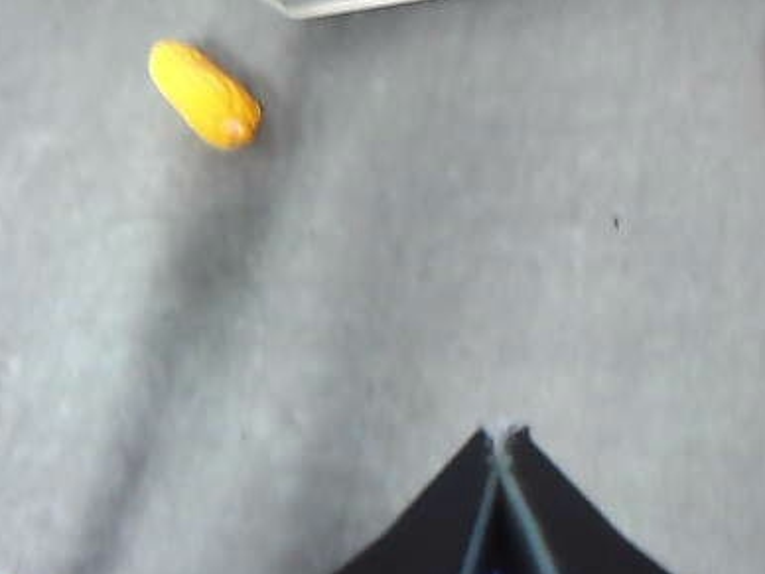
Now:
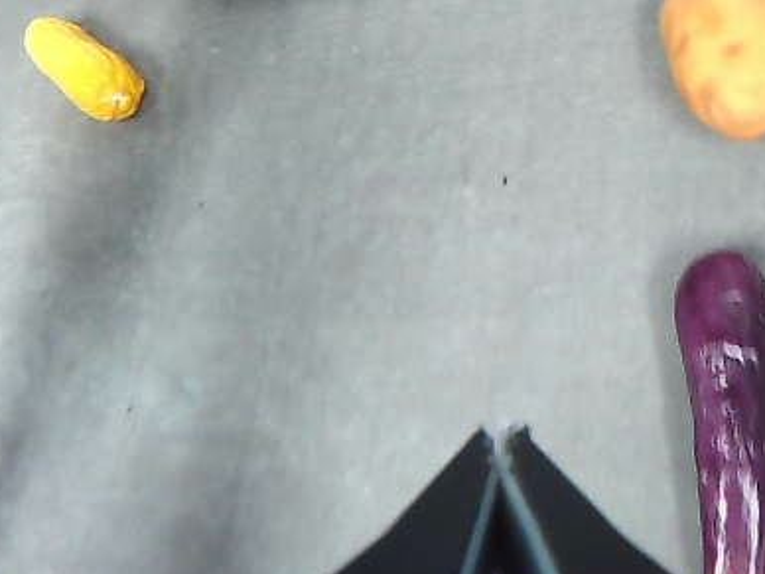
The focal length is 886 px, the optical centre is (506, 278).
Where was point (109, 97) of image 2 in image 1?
[227, 125]
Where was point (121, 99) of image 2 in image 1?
[238, 127]
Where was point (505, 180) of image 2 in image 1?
[616, 222]
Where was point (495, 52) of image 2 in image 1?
[610, 84]
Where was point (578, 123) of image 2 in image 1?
[697, 164]
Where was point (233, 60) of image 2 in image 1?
[345, 87]
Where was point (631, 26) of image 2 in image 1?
[758, 59]
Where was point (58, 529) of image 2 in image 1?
[175, 551]
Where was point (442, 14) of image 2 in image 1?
[555, 43]
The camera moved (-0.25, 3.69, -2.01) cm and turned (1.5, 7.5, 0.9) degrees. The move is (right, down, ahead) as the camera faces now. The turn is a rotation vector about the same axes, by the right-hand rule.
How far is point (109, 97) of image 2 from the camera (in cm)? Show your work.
In image 1: (227, 125)
Lens distortion: small
With the camera's turn undone = (227, 125) rotated by (-1.5, -7.5, -0.9) degrees = (92, 147)
Disparity in y = 147 - 97 = 50 px
Pixels from centre = 147 - 278 = -131 px
Depth = (focal length * move down - pixels from centre * move ahead) / disparity = (886 * 3.69 - (-131) * (-2.01)) / 50 = (3269.34 - 263.31) / 50 = 3006.03 / 50 = 60.1 cm
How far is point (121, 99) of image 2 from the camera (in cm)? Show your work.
In image 1: (238, 127)
Lens distortion: small
With the camera's turn undone = (238, 127) rotated by (-1.5, -7.5, -0.9) degrees = (105, 149)
Disparity in y = 149 - 99 = 50 px
Pixels from centre = 149 - 278 = -129 px
Depth = (focal length * move down - pixels from centre * move ahead) / disparity = (886 * 3.69 - (-129) * (-2.01)) / 50 = (3269.34 - 259.29) / 50 = 3010.05 / 50 = 60.2 cm
